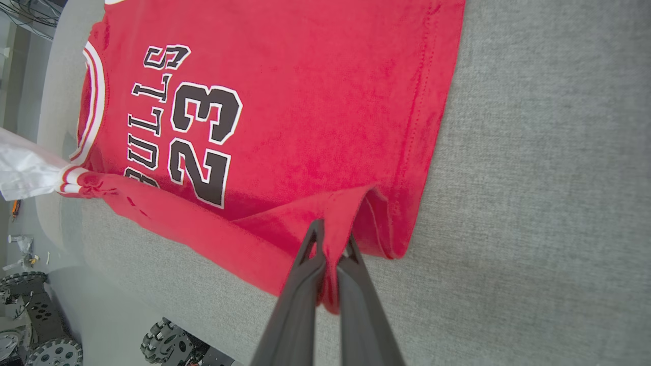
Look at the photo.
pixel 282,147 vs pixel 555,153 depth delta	0.057 meters
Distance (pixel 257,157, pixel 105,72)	0.252 meters
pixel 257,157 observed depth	0.175 meters
